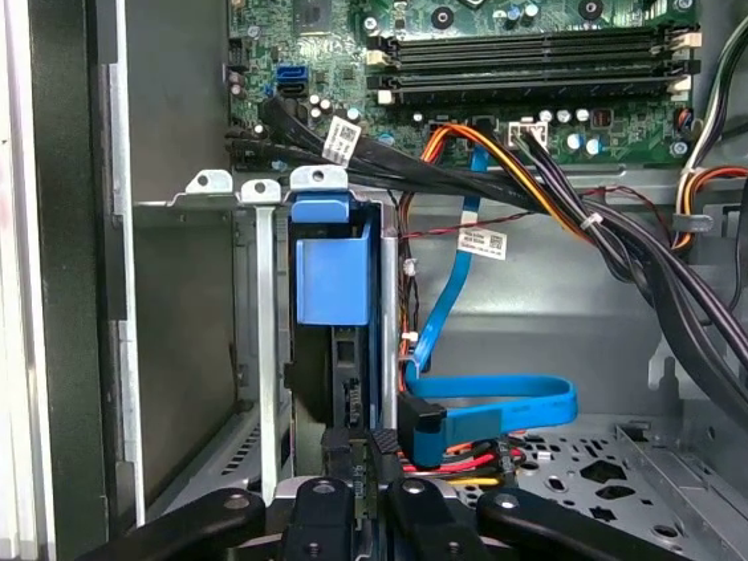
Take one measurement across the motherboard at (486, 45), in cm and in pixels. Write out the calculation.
Physical size ≈ 23.7 cm
Endpoints: (230, 45), (698, 45)
Size in pixels = 698 − 230 = 468 px
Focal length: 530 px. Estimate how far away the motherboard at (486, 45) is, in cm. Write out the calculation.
Depth = focal length × physical size / size in pixels = 530 × 23.7 / 468 = 26.8 cm
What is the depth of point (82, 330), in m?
0.155
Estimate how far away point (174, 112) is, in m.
0.225
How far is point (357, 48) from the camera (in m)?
0.290
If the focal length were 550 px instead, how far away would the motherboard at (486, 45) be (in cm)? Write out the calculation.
Depth = focal length × physical size / size in pixels = 550 × 23.7 / 468 = 27.9 cm
